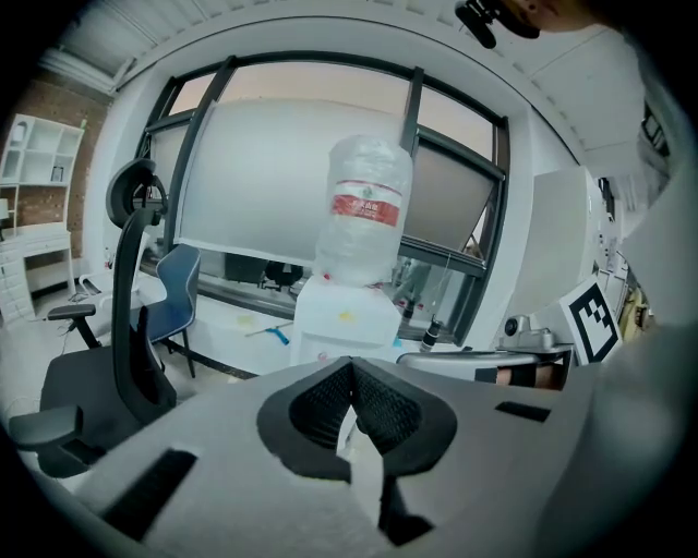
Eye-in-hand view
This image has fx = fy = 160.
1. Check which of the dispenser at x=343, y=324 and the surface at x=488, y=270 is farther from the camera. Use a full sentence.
Of the dispenser at x=343, y=324 and the surface at x=488, y=270, the one farther from the camera is the surface at x=488, y=270.
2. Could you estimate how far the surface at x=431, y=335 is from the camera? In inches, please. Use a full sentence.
The distance from the camera to the surface at x=431, y=335 is 42.0 in.
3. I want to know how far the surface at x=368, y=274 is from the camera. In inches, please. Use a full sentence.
The distance from the camera to the surface at x=368, y=274 comes out to 19.7 in.
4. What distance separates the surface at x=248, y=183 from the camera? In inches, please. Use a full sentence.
The depth of the surface at x=248, y=183 is 39.5 in.
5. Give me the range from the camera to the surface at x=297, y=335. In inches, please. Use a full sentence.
The surface at x=297, y=335 sits 17.6 in from the camera.
